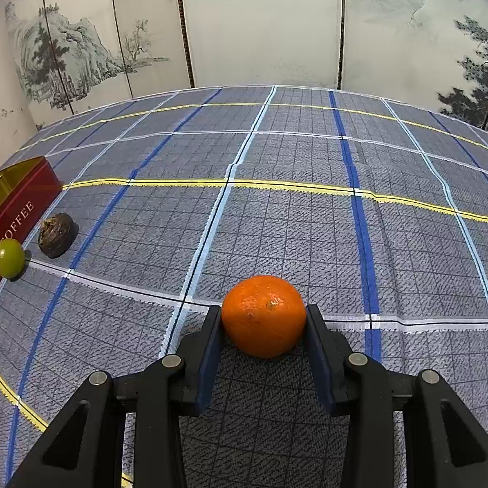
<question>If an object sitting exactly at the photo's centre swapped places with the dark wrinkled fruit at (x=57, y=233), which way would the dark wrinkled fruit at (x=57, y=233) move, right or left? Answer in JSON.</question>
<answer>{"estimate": "right"}</answer>
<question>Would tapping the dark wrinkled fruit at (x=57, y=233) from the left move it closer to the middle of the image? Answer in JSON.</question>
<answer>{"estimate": "yes"}</answer>
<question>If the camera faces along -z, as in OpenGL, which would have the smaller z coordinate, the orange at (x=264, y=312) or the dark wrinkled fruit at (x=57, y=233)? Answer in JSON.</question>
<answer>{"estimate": "the dark wrinkled fruit"}</answer>
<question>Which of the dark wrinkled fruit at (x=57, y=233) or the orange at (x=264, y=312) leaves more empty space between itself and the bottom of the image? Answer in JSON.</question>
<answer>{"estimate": "the dark wrinkled fruit"}</answer>
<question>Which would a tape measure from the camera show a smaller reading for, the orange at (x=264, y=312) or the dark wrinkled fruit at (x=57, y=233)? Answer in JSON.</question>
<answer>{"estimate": "the orange"}</answer>
